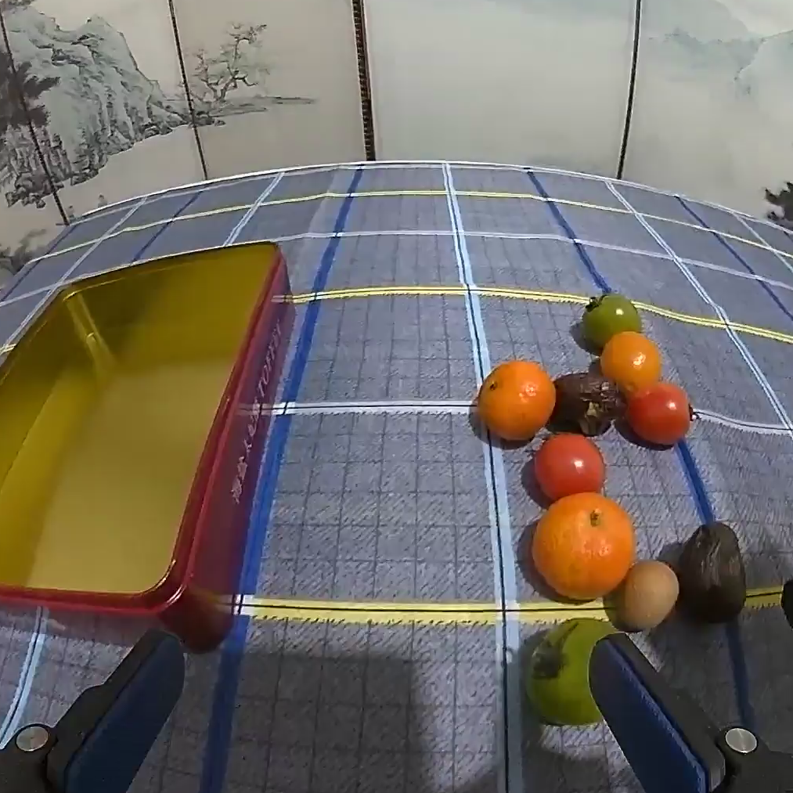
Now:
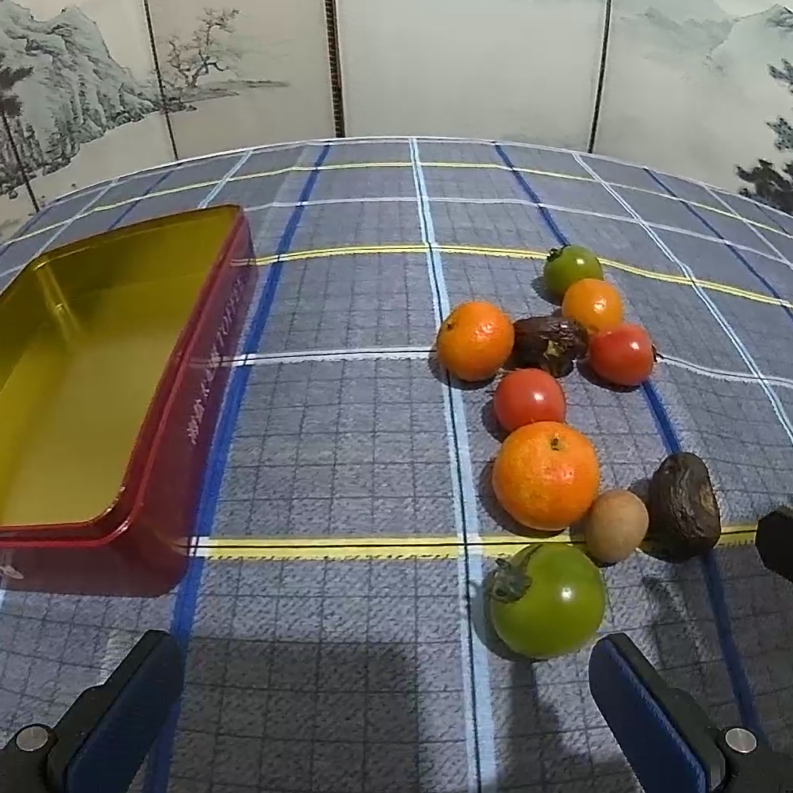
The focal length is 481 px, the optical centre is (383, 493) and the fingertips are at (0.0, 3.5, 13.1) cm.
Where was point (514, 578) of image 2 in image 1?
[552, 656]
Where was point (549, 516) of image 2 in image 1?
[586, 587]
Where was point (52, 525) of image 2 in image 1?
[104, 593]
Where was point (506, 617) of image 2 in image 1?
[543, 689]
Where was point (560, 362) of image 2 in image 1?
[599, 422]
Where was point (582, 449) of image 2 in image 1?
[619, 524]
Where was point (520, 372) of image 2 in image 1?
[562, 437]
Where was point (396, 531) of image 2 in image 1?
[438, 596]
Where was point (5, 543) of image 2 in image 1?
[52, 602]
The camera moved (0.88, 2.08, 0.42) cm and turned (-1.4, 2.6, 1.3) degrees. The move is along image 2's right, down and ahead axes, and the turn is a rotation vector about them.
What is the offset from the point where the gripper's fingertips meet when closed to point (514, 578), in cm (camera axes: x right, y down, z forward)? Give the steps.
Same point in image 1: (552, 656)
Lens distortion: too large to triangulate
Estimated depth ≈ 13.5 cm
Right of the camera ≈ 3.8 cm
Down from the camera ≈ 2.5 cm
Offset = (right, down, depth) - fingertips = (3.8, 2.5, 13.5) - (0.0, 3.5, 13.1) = (3.8, -1.0, 0.4) cm
Between the fingers? maybe
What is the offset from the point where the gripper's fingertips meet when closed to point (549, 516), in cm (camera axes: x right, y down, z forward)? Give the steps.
Same point in image 1: (586, 587)
Lens distortion: too large to triangulate
Estimated depth ≈ 16.1 cm
Right of the camera ≈ 5.8 cm
Down from the camera ≈ 0.8 cm
Offset = (right, down, depth) - fingertips = (5.8, 0.8, 16.1) - (0.0, 3.5, 13.1) = (5.8, -2.7, 3.0) cm
Between the fingers? no
